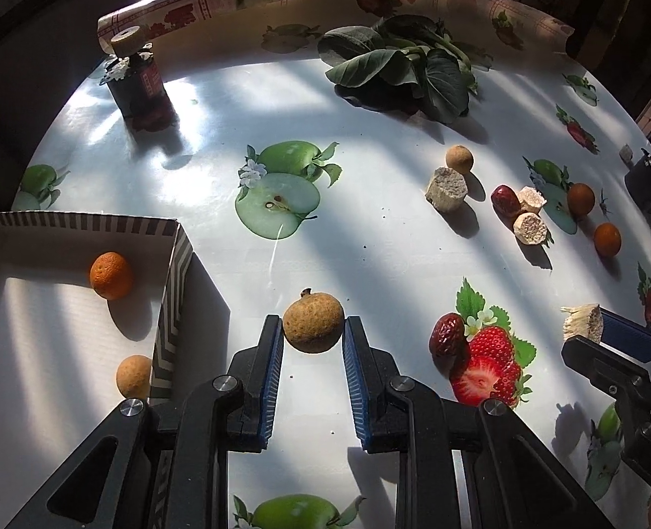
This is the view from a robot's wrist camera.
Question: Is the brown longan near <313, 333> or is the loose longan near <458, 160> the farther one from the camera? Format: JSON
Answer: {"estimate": "loose longan"}

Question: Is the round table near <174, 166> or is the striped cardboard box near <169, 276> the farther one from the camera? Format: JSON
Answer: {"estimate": "round table"}

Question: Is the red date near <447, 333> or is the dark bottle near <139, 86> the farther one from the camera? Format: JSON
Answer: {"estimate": "dark bottle"}

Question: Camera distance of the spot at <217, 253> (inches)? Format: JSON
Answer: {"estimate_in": 7.8}

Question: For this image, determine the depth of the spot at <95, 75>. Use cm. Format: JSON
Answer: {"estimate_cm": 27.5}

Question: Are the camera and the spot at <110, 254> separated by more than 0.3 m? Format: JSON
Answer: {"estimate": false}

